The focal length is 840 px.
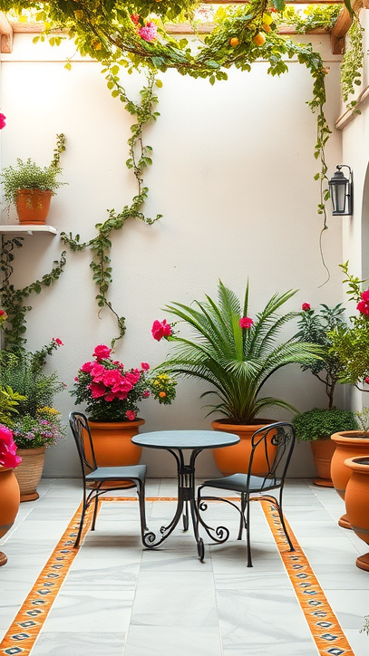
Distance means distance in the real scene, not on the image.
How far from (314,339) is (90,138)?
2.73 meters

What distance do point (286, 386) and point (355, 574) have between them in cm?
323

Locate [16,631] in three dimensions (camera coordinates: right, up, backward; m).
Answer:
(-0.75, -1.36, -3.72)

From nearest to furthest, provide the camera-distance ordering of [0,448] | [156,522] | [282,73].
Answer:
[0,448], [156,522], [282,73]

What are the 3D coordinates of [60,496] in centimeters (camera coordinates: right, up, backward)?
(-101, -137, -681)

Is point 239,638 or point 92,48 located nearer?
point 239,638

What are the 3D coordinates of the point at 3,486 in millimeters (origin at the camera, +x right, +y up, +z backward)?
(-1028, -897, -4737)

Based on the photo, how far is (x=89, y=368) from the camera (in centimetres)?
721

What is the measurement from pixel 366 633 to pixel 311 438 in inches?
137

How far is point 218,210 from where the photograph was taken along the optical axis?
7776mm

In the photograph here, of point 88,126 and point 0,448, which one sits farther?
point 88,126

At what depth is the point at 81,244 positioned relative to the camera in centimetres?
772

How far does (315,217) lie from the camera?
7778 millimetres

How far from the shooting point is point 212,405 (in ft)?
25.2

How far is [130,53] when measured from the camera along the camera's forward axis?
6.69 metres

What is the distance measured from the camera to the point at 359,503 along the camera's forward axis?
4.57m

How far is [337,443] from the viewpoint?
225 inches

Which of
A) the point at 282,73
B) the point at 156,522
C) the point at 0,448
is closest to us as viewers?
the point at 0,448

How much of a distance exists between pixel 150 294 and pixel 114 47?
218 centimetres

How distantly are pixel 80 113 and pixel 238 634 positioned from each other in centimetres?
540

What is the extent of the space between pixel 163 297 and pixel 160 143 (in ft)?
4.61

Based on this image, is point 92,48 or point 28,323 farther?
point 28,323

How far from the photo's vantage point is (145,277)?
25.4 ft
